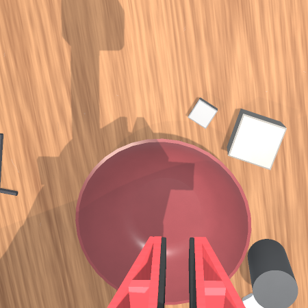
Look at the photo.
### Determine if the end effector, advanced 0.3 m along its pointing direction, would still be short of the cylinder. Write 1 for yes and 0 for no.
0

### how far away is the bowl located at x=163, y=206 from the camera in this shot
0.424 m

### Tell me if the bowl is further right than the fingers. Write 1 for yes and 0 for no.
0

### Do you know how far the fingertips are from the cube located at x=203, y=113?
0.274 m

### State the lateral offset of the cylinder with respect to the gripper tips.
0.082 m right

